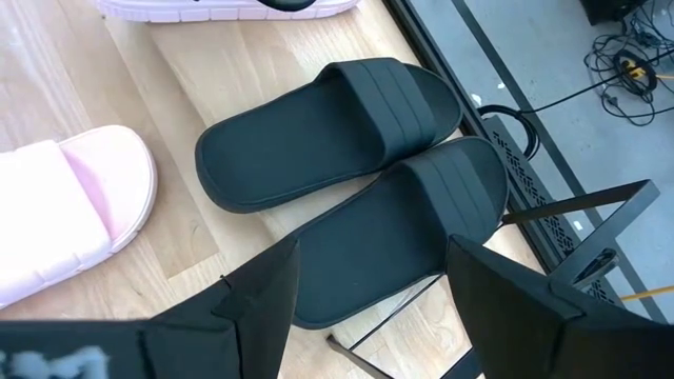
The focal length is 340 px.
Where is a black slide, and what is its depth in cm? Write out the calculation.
Location: (375, 111)
Opposite edges: (306, 84), (344, 179)
Apparent size = √((344 − 306)² + (179 − 84)²) = 102 px
Actual size ≈ 8.7 cm
Depth = focal length × actual size / apparent size = 340 × 8.7 / 102 = 29.0 cm
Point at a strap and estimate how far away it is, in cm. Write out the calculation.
Location: (380, 79)
Opposite edges: (352, 61), (421, 150)
Apparent size = √((421 − 352)² + (150 − 61)²) = 113 px
Actual size ≈ 9.1 cm
Depth = focal length × actual size / apparent size = 340 × 9.1 / 113 = 27.4 cm
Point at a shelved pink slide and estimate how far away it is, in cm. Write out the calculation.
Location: (78, 187)
Opposite edges: (53, 142), (85, 268)
Apparent size = √((85 − 53)² + (268 − 142)²) = 130 px
Actual size ≈ 9.7 cm
Depth = focal length × actual size / apparent size = 340 × 9.7 / 130 = 25.4 cm
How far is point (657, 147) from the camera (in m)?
1.745
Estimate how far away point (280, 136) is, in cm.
27.4
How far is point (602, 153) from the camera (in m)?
1.642
